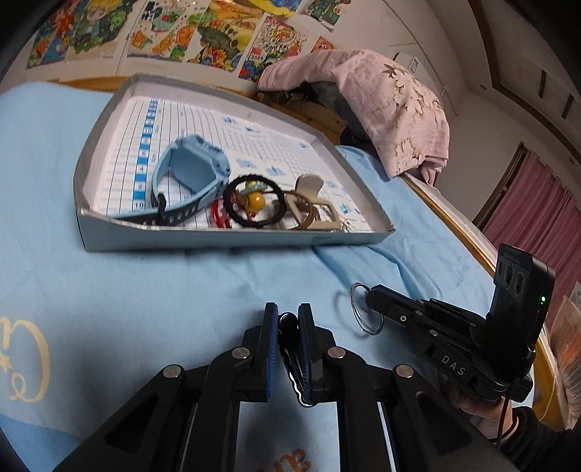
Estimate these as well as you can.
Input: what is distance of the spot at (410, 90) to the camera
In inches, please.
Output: ~16 inches
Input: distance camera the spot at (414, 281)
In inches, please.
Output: ~9 inches
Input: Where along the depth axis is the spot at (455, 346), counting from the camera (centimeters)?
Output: ~11 centimeters
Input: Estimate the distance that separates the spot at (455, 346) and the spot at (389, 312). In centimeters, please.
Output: ~7 centimeters
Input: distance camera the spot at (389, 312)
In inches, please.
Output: ~7 inches
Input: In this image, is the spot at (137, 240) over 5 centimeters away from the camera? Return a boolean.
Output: true
